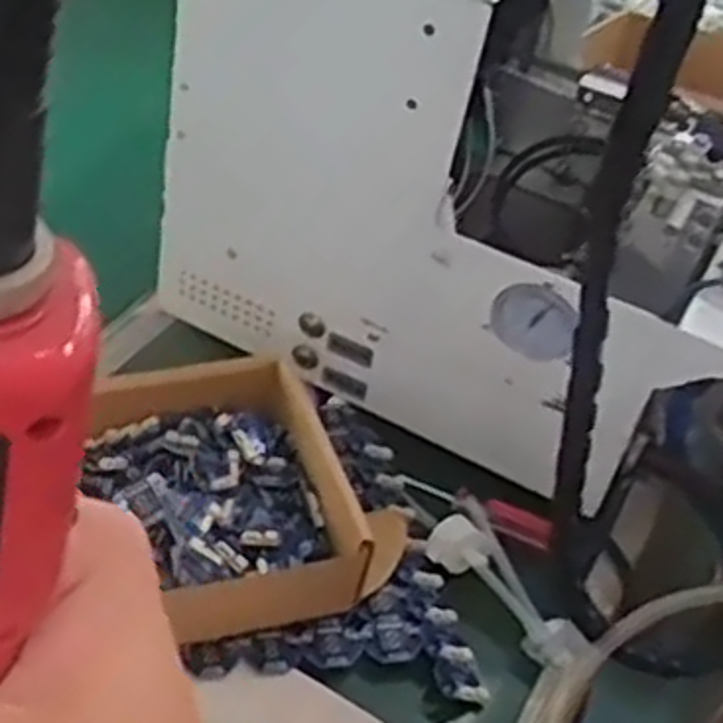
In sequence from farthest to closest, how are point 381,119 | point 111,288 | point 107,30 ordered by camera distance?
point 111,288 → point 107,30 → point 381,119

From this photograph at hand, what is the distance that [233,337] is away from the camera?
70.2 centimetres

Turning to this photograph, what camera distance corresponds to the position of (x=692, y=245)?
605 mm

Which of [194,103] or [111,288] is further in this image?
[111,288]

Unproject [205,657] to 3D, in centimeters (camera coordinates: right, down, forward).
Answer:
(-7.6, 14.3, 53.9)

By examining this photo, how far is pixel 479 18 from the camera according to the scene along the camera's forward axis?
51.8 cm

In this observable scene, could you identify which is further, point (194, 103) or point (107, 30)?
point (107, 30)

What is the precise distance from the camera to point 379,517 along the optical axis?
24.07 inches

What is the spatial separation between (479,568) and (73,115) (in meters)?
1.03

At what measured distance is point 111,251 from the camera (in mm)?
1532

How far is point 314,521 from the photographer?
0.58 metres

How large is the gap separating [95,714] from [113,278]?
1.39 meters

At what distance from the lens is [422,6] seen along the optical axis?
1.727 feet

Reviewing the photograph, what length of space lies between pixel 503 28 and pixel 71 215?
985mm

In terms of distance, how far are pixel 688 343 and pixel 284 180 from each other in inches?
8.92

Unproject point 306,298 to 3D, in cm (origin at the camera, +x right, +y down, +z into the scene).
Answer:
(-3.3, -3.7, 65.9)

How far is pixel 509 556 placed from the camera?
0.62m

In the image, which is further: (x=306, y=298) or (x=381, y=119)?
(x=306, y=298)

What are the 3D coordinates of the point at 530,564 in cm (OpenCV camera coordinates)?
(9.0, 10.9, 62.3)

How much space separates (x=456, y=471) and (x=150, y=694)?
1.581ft

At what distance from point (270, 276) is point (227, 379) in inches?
3.03

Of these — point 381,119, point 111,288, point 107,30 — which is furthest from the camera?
point 111,288

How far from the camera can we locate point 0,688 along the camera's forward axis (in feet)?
0.60
